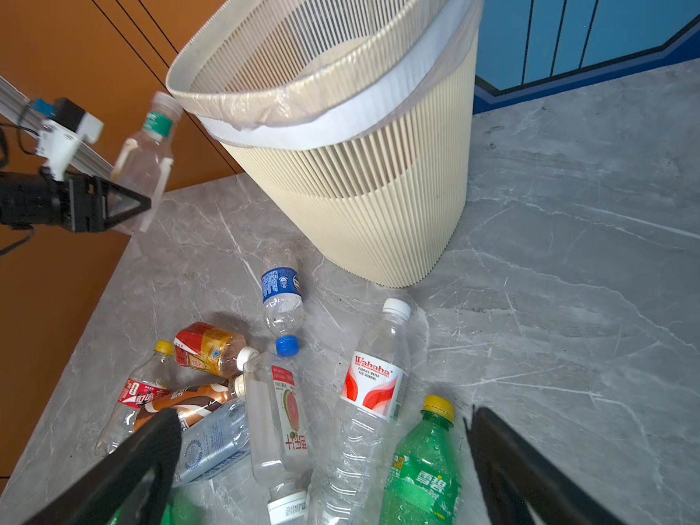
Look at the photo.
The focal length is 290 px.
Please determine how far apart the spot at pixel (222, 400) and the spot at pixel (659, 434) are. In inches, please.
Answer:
About 17.5 in, straight-line.
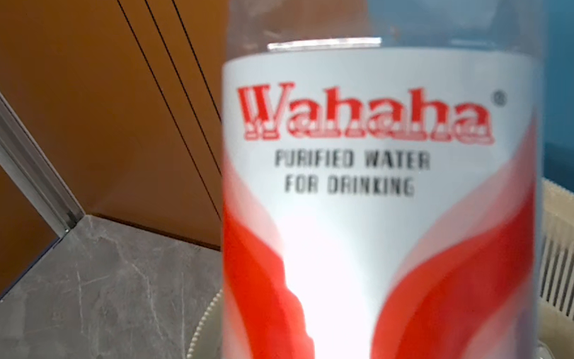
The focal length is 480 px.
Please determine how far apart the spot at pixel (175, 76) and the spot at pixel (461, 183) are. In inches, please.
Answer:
About 20.3 in, straight-line.
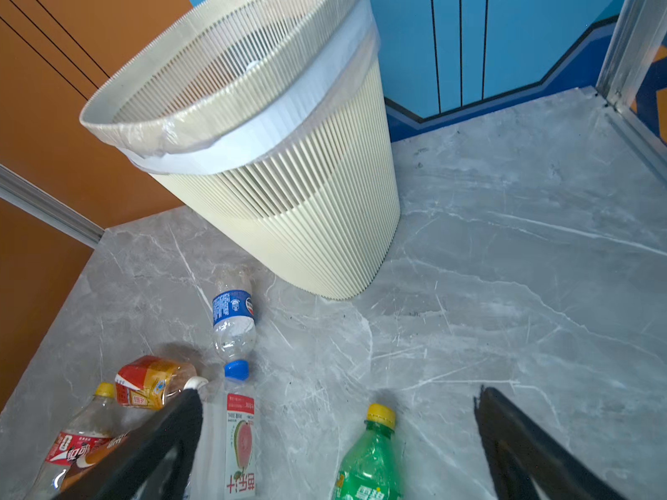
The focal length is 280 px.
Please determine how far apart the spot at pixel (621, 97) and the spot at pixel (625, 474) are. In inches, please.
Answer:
About 19.9 in, straight-line.
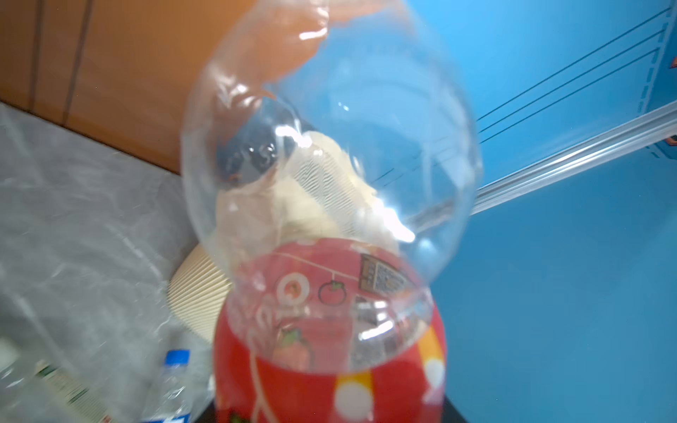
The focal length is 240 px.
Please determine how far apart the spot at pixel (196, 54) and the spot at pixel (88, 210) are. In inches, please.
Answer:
About 10.7 in, straight-line.
